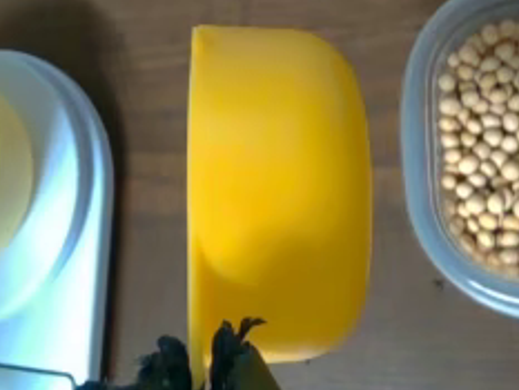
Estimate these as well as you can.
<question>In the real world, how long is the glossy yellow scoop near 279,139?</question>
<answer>5.4cm.</answer>
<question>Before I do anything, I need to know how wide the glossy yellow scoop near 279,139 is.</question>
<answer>2.9cm.</answer>
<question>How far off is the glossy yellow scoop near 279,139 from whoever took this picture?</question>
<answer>11.0cm.</answer>
